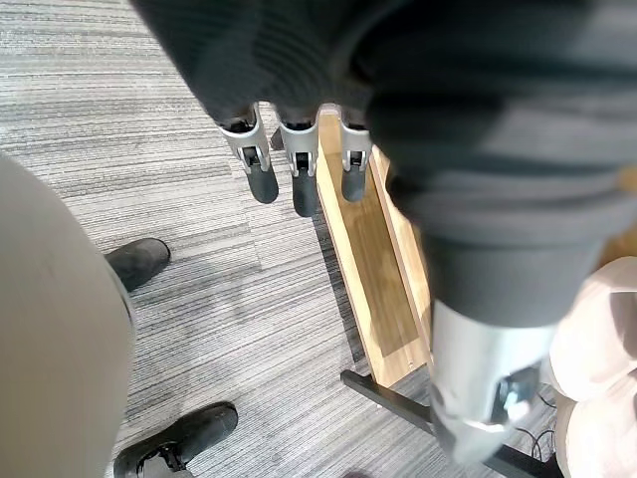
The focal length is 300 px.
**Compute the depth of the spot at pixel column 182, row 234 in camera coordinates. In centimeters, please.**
The camera is 51.8 cm from the spot at pixel column 182, row 234.

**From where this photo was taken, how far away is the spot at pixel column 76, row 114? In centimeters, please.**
46.1 cm or so.

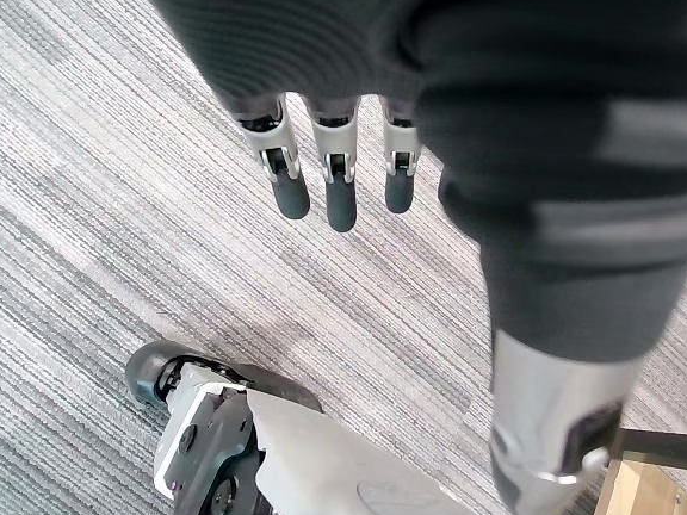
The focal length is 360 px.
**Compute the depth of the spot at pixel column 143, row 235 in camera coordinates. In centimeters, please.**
The camera is 45.4 cm from the spot at pixel column 143, row 235.

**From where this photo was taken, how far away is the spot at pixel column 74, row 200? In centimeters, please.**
44.8 cm or so.

